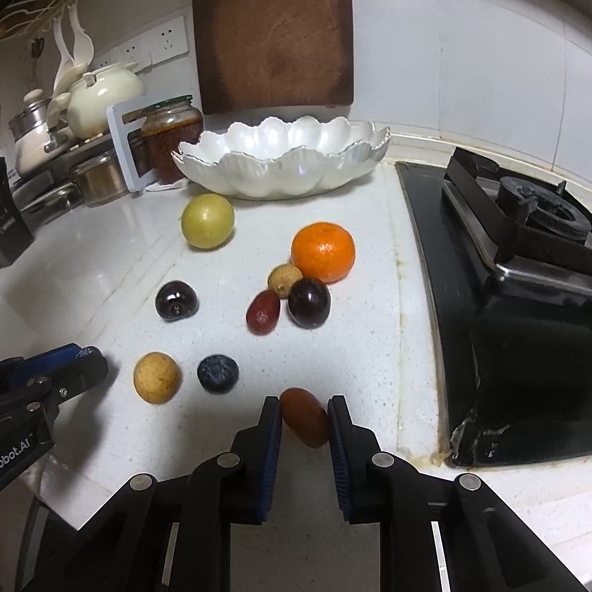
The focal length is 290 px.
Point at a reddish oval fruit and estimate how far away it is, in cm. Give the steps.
Pixel: (261, 317)
Opposite edges: (255, 333), (272, 290)
Size in pixels = √((272 - 255)² + (333 - 290)²) = 46 px
True size ≈ 2.9 cm
Distance from the camera = focal length × true size / size in pixels = 290 × 2.9 / 46 = 18.3 cm
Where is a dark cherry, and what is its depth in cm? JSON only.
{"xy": [177, 298], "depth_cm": 17.7}
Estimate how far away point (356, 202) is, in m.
0.297
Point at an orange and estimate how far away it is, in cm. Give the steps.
Pixel: (322, 246)
Opposite edges: (293, 241), (354, 261)
Size in pixels = √((354 - 293)² + (261 - 241)²) = 64 px
True size ≈ 4.3 cm
Distance from the camera = focal length × true size / size in pixels = 290 × 4.3 / 64 = 19.5 cm
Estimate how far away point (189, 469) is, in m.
0.120
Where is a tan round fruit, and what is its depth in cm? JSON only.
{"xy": [156, 372], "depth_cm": 13.5}
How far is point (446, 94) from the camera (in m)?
0.330
